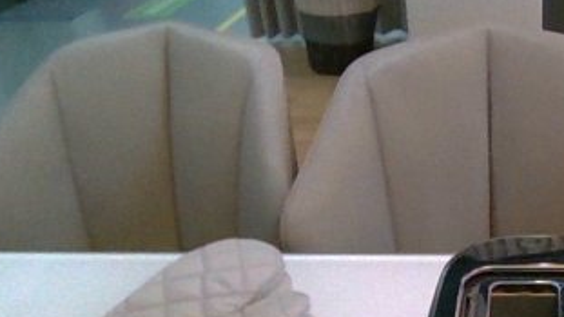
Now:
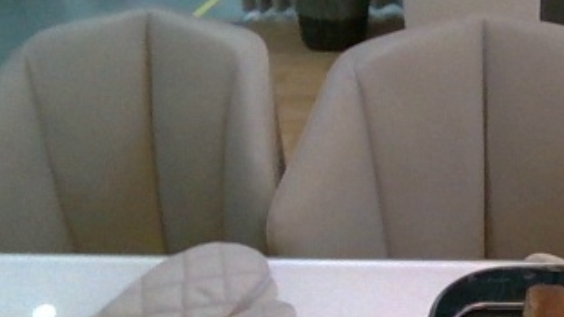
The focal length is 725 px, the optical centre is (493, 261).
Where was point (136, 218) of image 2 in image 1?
[154, 223]
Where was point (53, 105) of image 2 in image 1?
[76, 115]
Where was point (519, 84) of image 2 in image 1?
[522, 89]
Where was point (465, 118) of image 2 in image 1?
[470, 123]
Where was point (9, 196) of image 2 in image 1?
[33, 202]
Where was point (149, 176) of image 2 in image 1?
[166, 183]
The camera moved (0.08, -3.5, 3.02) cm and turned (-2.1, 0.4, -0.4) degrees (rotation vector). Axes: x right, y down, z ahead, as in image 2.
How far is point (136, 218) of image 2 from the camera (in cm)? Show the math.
In image 1: (154, 223)
Lens distortion: small
Corrected for the turn = (154, 223) rotated by (2.1, -0.4, 0.4) degrees = (147, 194)
Disparity in y = 194 - 218 = -24 px
Pixels from centre = 194 - 261 = -67 px
Depth = (focal length * move down - pixels from centre * move ahead) / disparity = (725 * (-3.5) - (-67) * 3.02) / (-24) = (-2537.5 - (-202.34)) / (-24) = -2335.16 / (-24) = 97.3 cm
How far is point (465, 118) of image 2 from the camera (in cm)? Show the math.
In image 1: (470, 123)
Lens distortion: small
Corrected for the turn = (470, 123) rotated by (2.1, -0.4, 0.4) degrees = (466, 95)
Disparity in y = 95 - 118 = -23 px
Pixels from centre = 95 - 261 = -166 px
Depth = (focal length * move down - pixels from centre * move ahead) / disparity = (725 * (-3.5) - (-166) * 3.02) / (-23) = (-2537.5 - (-501.32)) / (-23) = -2036.18 / (-23) = 88.5 cm
